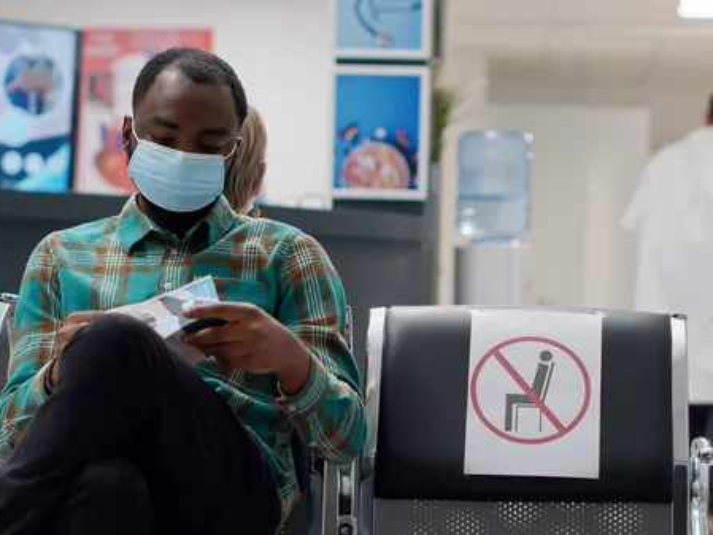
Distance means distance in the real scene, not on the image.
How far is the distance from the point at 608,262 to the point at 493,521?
7.91 metres

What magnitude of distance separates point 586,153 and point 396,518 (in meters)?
8.00

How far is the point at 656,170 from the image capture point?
531cm

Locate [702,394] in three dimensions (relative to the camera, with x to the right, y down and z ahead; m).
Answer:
(1.34, 0.49, 4.97)

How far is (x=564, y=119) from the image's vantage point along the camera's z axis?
968 centimetres

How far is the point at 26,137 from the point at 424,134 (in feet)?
8.14

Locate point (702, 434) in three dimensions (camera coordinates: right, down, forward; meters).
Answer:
(1.32, 0.64, 4.91)

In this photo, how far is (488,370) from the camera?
6.24ft

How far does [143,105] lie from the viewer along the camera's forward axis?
182cm

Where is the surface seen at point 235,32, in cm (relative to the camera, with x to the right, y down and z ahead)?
(-70, -135, 745)

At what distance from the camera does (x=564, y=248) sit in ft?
31.5

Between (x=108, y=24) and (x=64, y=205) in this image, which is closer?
(x=64, y=205)

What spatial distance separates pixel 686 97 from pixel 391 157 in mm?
6032

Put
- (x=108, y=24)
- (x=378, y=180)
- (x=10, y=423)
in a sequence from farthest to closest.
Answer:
1. (x=108, y=24)
2. (x=378, y=180)
3. (x=10, y=423)

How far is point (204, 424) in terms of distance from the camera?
61.2 inches

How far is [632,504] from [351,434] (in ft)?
1.44

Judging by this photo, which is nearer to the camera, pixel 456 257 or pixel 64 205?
pixel 64 205

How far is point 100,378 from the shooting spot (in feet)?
4.87

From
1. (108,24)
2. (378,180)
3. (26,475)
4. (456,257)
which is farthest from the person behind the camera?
(108,24)

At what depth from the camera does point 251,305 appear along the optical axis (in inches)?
63.8

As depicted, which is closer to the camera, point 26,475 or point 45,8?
point 26,475

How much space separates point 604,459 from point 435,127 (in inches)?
159

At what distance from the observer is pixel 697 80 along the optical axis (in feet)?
32.9
